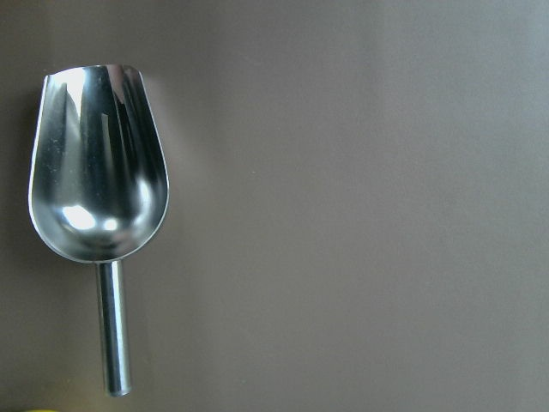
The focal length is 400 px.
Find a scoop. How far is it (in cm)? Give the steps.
Location: (99, 164)
Edge pixels: (35, 230), (158, 230)
Apparent size = 158 - 35 = 123 px
Real size ~ 8.4 cm
Depth = focal length * real size / apparent size = 400 * 8.4 / 123 = 27.3 cm
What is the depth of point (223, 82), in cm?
31.3
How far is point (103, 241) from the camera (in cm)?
29.5
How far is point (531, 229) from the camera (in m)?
0.34
